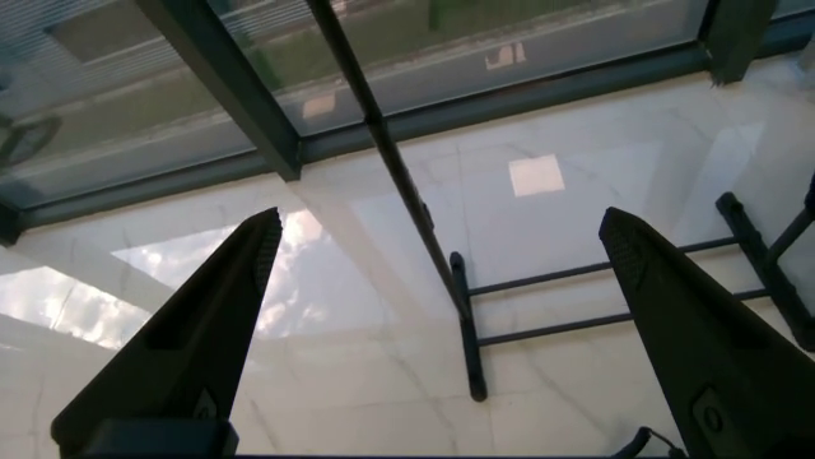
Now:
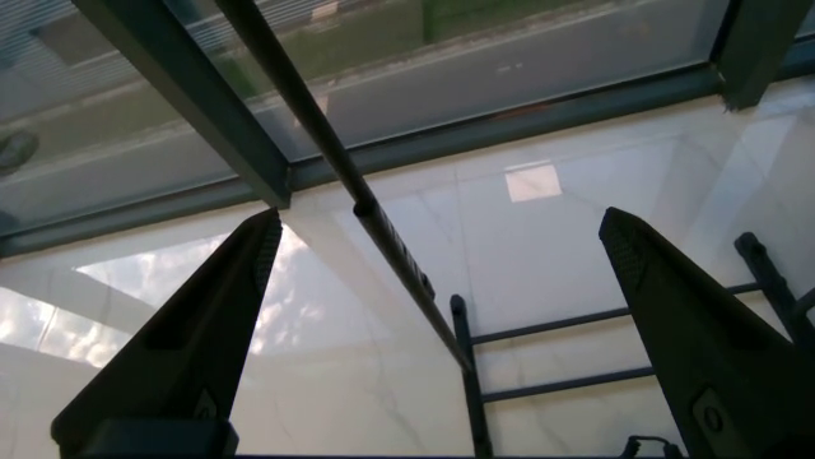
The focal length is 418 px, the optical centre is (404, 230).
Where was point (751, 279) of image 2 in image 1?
[730, 234]
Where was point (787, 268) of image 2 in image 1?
[765, 225]
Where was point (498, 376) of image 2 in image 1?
[493, 323]
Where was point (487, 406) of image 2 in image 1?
[482, 349]
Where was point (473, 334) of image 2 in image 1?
[470, 287]
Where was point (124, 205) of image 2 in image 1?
[143, 178]
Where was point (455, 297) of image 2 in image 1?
[454, 254]
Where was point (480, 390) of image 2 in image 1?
[476, 335]
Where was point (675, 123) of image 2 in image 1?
[665, 97]
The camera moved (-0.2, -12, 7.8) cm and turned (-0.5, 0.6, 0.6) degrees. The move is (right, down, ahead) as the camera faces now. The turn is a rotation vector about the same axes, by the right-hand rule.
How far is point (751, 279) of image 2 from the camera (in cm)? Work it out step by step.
Match in image 1: (730, 234)
Lens distortion: small
Corrected for the turn = (730, 234) rotated by (0.5, -0.6, -0.6) degrees = (723, 227)
Shift in y = 227 - 279 = -52 px
Pixels from centre = 227 - 230 = -3 px
Depth = (focal length * move down - pixels from centre * move ahead) / shift = (418 * (-12) - (-3) * 7.8) / (-52) = (-5016 - (-23.4)) / (-52) = -4992.6 / (-52) = 96.0 cm
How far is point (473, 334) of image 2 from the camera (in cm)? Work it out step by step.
Match in image 1: (470, 287)
Lens distortion: small
Corrected for the turn = (470, 287) rotated by (0.5, -0.6, -0.6) degrees = (466, 283)
Shift in y = 283 - 334 = -51 px
Pixels from centre = 283 - 230 = 53 px
Depth = (focal length * move down - pixels from centre * move ahead) / shift = (418 * (-12) - 53 * 7.8) / (-51) = (-5016 - 413.4) / (-51) = -5429.4 / (-51) = 106.5 cm
